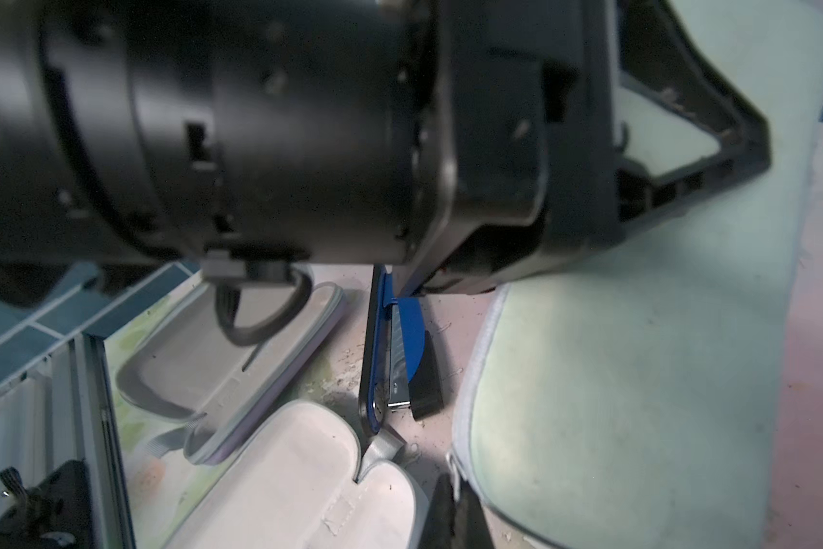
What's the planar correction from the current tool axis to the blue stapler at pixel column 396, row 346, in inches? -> It's 1.7 inches to the left and 2.6 inches down.
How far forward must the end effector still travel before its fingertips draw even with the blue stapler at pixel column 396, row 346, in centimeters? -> 16.6 centimeters along the approach axis.
